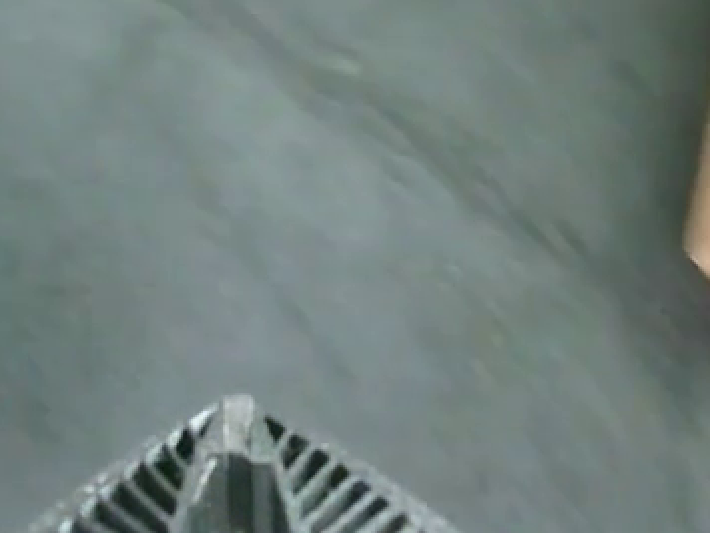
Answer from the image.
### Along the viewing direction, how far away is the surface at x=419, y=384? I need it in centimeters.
Somewhere near 19.6 centimeters.

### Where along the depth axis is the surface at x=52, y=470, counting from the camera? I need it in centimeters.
It's roughly 16.6 centimeters from the lens.

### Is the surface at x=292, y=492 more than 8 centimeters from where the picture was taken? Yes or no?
Yes.

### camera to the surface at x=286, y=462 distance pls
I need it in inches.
The camera is 4.5 inches from the surface at x=286, y=462.

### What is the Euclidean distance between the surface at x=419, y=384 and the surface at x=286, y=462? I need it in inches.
approx 3.3 inches

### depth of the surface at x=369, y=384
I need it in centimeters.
Around 19.2 centimeters.

